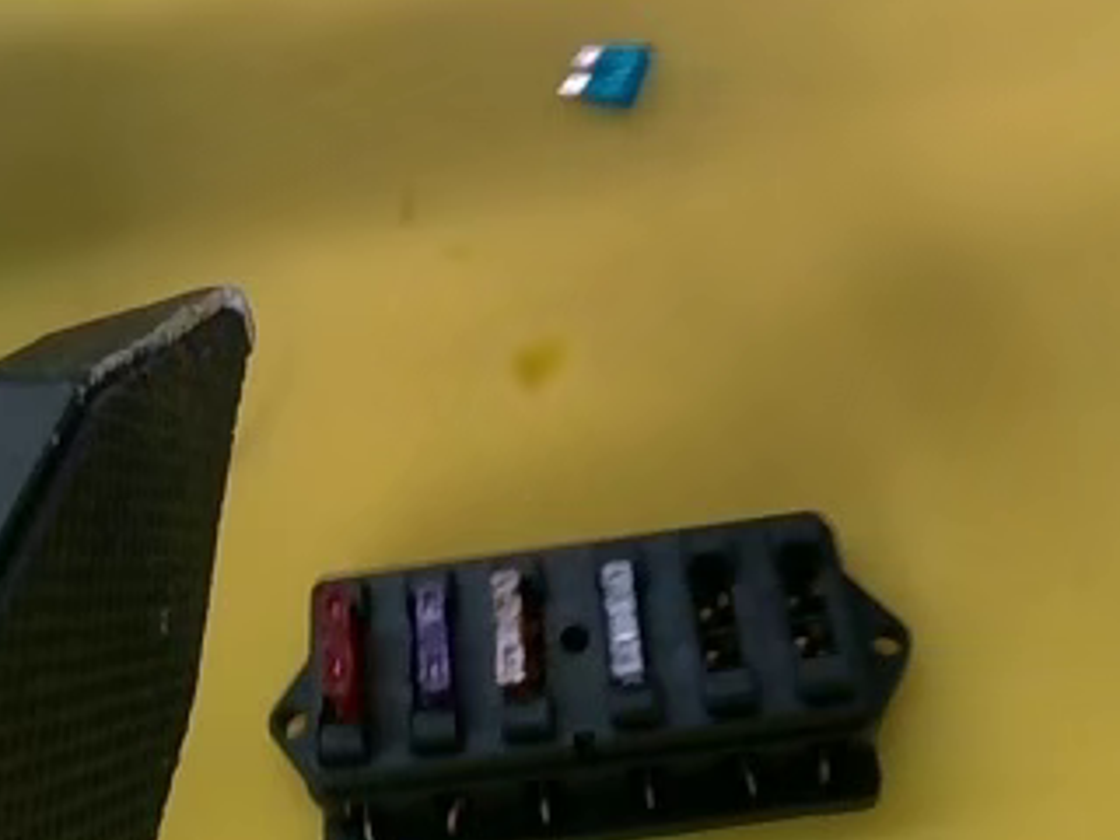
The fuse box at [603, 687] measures 4.3 centimeters across.
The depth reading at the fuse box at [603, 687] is 21.4 centimeters.
